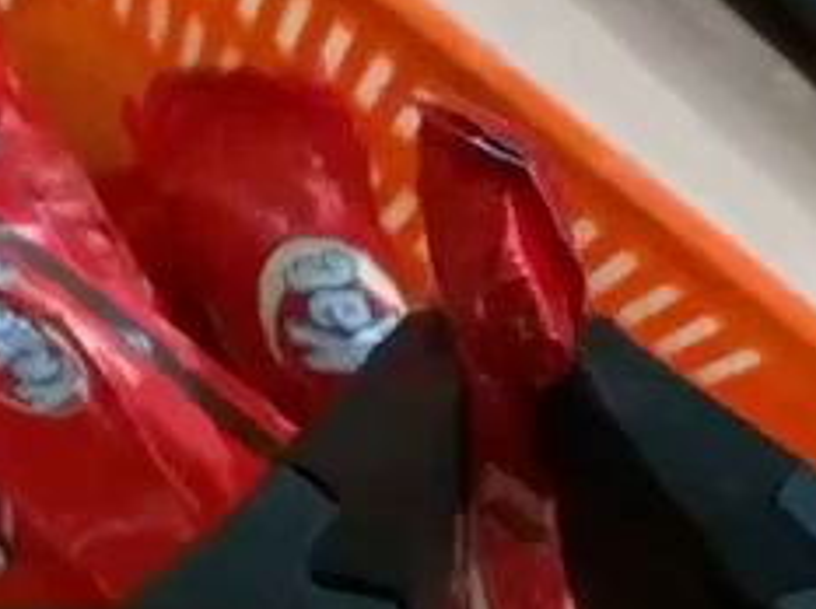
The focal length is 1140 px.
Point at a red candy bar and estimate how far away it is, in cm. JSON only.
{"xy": [250, 145], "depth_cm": 15.5}
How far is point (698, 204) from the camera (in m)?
0.213
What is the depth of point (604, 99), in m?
0.215
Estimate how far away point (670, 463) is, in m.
0.076
